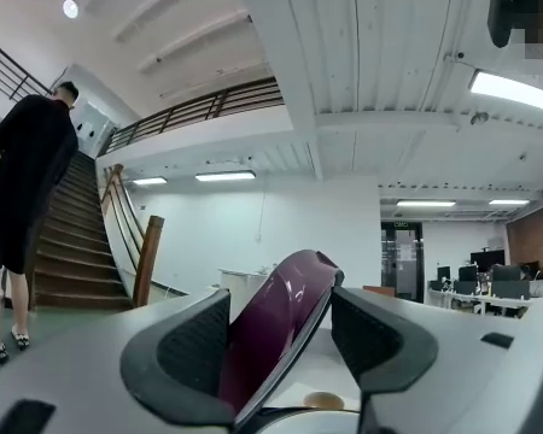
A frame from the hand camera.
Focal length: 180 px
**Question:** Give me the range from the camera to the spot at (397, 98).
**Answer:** 1.389 meters

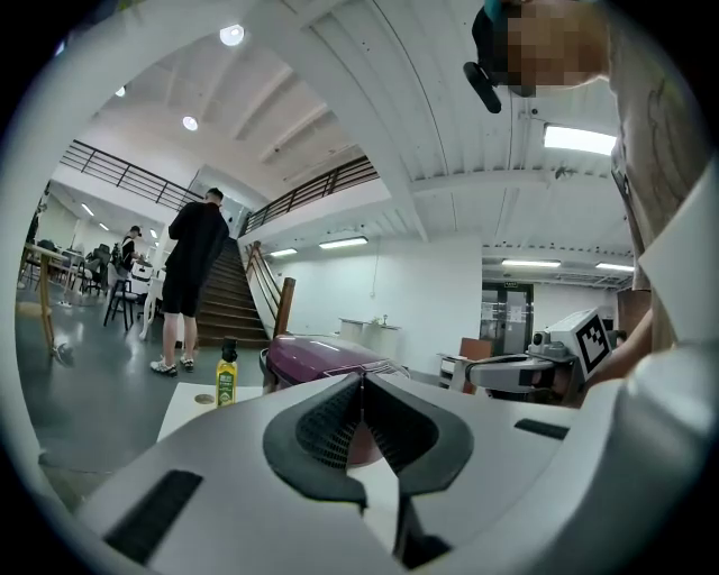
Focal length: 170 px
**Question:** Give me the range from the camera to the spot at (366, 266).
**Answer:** 3.551 meters

